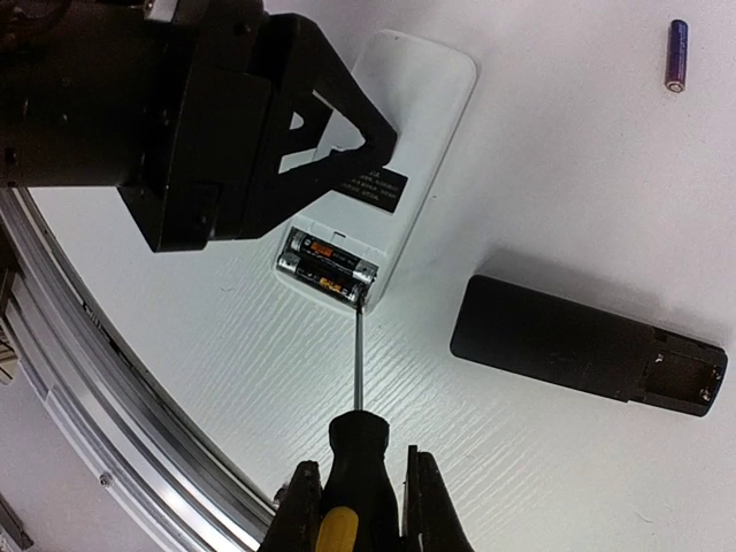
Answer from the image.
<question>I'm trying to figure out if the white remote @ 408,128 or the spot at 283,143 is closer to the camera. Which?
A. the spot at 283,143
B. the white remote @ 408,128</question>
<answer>A</answer>
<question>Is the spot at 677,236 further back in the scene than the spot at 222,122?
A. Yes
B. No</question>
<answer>A</answer>
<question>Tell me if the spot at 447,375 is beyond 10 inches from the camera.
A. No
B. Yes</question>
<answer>A</answer>
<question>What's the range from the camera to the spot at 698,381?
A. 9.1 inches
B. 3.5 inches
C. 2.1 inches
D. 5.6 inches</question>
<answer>D</answer>
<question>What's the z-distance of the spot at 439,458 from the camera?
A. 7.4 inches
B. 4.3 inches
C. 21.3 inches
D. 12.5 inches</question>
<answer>A</answer>
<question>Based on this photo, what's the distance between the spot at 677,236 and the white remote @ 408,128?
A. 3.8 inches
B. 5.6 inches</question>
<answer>B</answer>
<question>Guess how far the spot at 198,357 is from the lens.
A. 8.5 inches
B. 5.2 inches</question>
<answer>A</answer>
